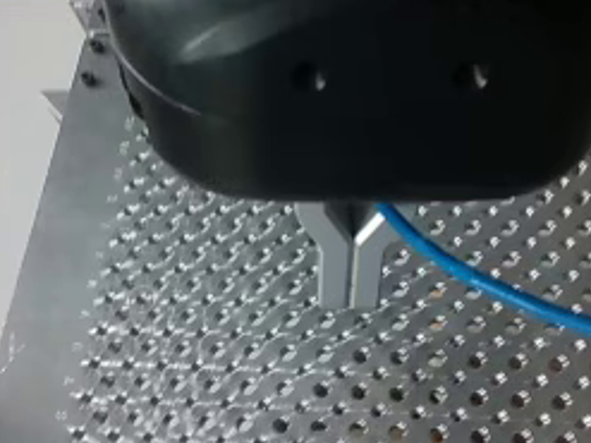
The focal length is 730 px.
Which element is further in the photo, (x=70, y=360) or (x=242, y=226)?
(x=242, y=226)

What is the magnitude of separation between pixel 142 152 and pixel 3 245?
0.381 feet

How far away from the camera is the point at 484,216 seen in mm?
417

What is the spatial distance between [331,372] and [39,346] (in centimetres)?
17.1

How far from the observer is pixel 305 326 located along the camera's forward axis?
40.0 centimetres

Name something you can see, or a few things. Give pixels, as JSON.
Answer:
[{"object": "blue cable", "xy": [556, 314]}]

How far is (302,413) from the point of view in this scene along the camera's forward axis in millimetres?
376

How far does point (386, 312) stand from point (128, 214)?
0.577ft

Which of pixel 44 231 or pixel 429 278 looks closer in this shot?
pixel 429 278

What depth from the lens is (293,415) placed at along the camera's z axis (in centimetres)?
37.6

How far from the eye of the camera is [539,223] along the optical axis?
41.0cm

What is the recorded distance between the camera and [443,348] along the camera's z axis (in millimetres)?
383

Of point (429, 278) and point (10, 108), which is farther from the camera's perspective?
point (10, 108)

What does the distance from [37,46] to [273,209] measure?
0.280 metres

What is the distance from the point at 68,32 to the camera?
59.8 centimetres

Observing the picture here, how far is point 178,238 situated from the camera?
1.448 ft

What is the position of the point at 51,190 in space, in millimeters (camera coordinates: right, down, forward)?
(-159, -20, 475)

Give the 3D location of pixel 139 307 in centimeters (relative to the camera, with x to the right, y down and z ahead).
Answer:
(-9.1, 5.0, 42.2)
